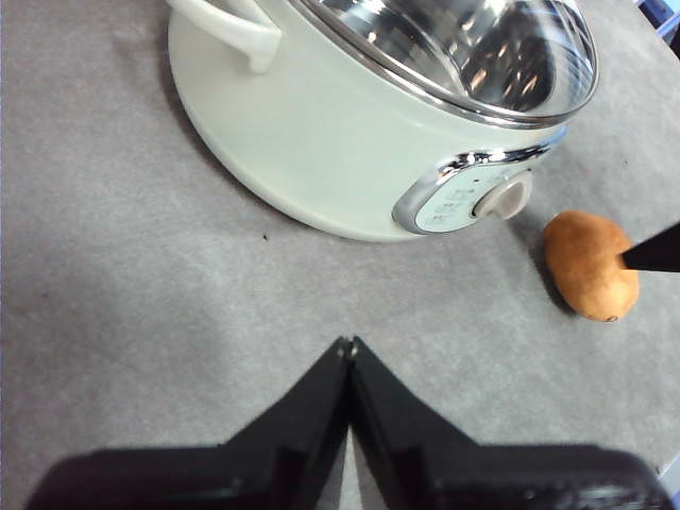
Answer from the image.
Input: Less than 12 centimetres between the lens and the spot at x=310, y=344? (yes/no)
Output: no
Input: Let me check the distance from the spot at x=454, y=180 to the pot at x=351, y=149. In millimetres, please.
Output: 54 millimetres
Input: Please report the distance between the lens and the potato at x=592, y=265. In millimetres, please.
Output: 372 millimetres
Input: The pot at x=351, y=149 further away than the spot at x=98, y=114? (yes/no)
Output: no
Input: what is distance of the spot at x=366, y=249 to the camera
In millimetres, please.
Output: 334 millimetres
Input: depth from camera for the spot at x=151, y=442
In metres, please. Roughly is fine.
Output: 0.22 metres
